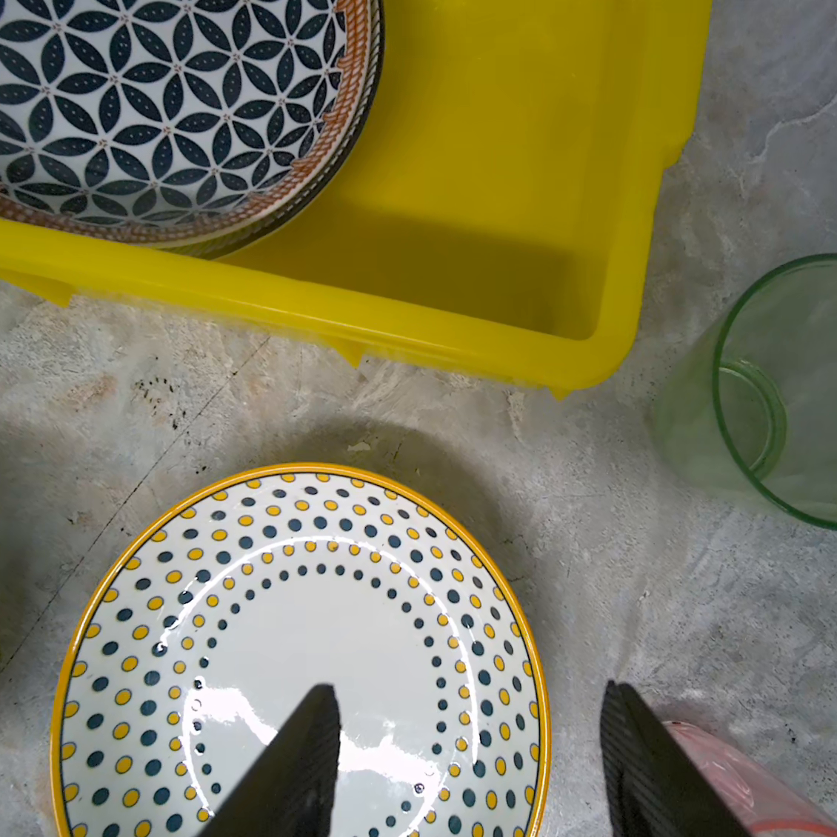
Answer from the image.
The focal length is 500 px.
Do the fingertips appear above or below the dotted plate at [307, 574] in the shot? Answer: below
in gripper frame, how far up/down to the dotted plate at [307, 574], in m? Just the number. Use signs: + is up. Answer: -0.077
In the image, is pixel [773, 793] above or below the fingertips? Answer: below
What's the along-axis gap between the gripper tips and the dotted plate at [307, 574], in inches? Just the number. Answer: 4.8
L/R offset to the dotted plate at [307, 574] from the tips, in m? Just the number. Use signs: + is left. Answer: 0.073
